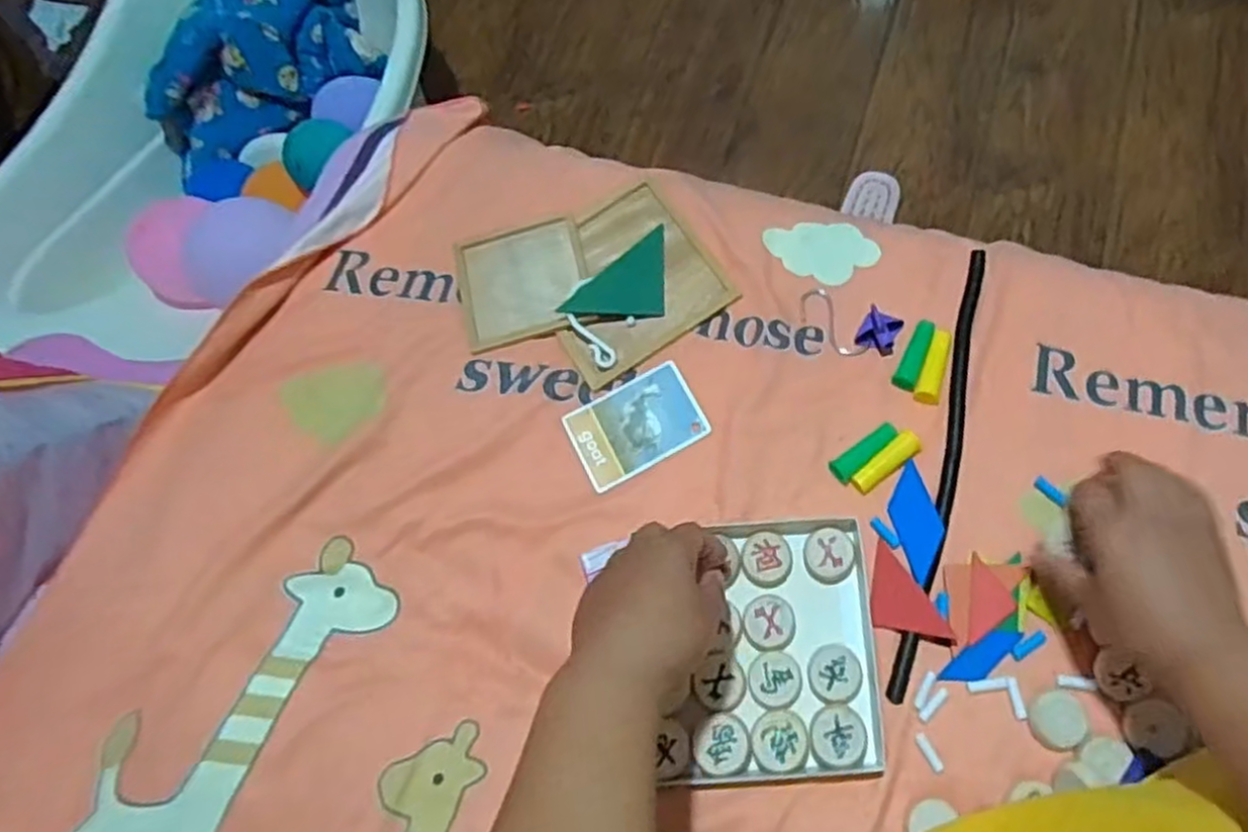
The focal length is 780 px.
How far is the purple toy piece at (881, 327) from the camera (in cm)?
61.3
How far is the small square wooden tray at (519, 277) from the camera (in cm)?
65.5
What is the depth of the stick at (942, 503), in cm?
57.8
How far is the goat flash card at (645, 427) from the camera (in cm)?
60.9
